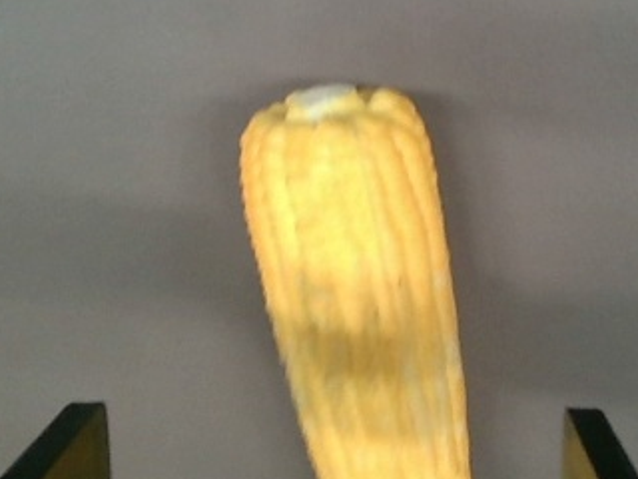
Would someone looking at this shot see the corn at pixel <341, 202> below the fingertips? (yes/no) no
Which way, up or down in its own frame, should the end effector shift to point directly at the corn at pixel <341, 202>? up
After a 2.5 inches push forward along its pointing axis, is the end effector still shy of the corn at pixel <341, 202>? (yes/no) no
